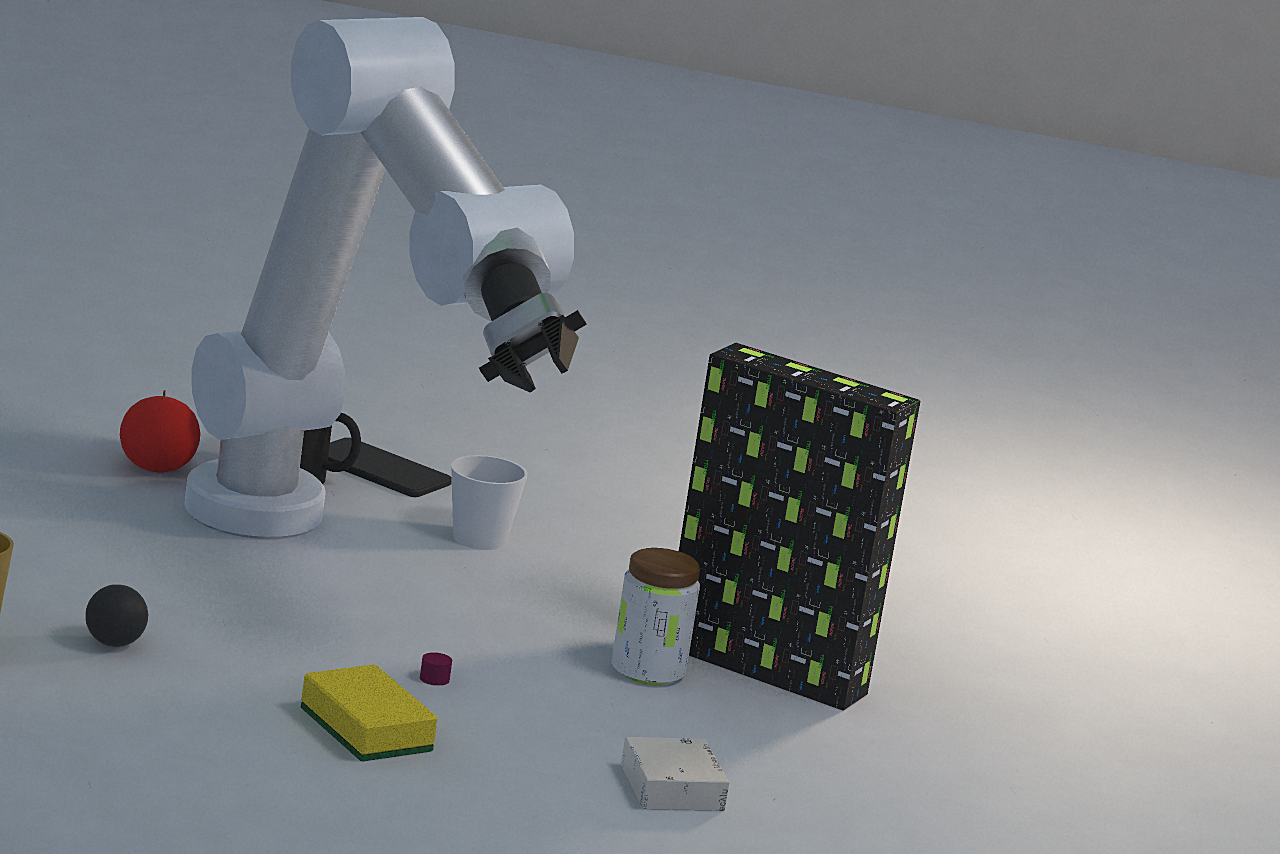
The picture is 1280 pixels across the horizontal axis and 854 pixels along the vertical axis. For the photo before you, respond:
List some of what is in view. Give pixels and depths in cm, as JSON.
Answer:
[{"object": "ball", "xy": [116, 615], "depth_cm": 315.2}, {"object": "cylinder", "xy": [436, 669], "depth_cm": 319.9}]

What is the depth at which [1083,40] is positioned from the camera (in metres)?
5.416

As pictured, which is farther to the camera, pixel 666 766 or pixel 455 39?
pixel 455 39

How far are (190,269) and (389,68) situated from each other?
106.6 centimetres

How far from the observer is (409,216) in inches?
180.23

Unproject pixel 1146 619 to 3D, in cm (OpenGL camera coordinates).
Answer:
(52.3, -19.9, -361.1)

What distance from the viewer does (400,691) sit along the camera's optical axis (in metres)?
3.100

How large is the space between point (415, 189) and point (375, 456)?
53.0cm

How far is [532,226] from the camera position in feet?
10.642

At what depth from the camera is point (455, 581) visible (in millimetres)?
3443

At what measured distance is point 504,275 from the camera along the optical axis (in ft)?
10.469

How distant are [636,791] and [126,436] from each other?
0.802 m

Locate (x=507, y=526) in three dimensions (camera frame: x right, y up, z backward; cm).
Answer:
(-13.4, -10.0, -353.2)

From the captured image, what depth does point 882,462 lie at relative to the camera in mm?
3200

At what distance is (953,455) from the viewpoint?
400.2 centimetres

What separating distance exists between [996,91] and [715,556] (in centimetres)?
230.3

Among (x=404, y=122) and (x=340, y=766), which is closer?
(x=340, y=766)

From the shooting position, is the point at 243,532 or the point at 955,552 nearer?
the point at 243,532
